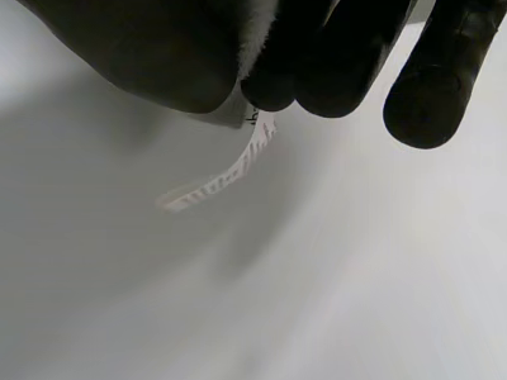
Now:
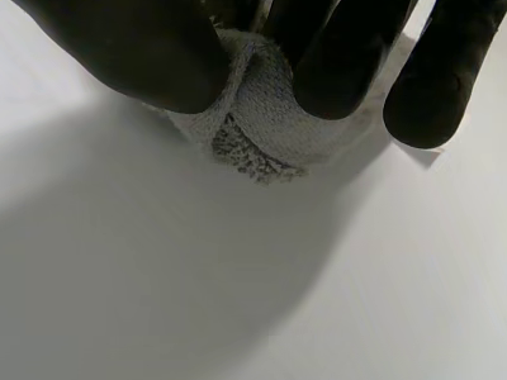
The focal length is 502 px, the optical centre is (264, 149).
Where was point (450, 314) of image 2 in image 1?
[498, 213]
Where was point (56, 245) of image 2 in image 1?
[294, 136]
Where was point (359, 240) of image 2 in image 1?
[449, 157]
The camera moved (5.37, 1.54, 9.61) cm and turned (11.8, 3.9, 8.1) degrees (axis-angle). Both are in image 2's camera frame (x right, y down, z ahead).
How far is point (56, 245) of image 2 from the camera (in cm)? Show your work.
In image 1: (294, 136)
Lens distortion: small
Corrected for the turn = (294, 136) rotated by (-11.8, -3.9, -8.1) degrees = (265, 238)
Parallax in x = 265 − 56 = 209 px
Pixels from centre = 265 − 264 = 1 px
Depth = (focal length × move right − pixels from centre × move ahead) ÷ parallax = (502 × 5.37 − 1 × 9.61) ÷ 209 = (2695.74 − 9.61) ÷ 209 = 2686.13 ÷ 209 = 12.9 cm
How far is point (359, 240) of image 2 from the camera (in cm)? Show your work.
In image 1: (449, 157)
Lens distortion: small
Corrected for the turn = (449, 157) rotated by (-11.8, -3.9, -8.1) degrees = (421, 237)
Parallax in x = 421 − 359 = 62 px
Pixels from centre = 421 − 264 = 157 px
Depth = (focal length × move right − pixels from centre × move ahead) ÷ parallax = (502 × 5.37 − 157 × 9.61) ÷ 62 = (2695.74 − 1508.77) ÷ 62 = 1186.97 ÷ 62 = 19.1 cm
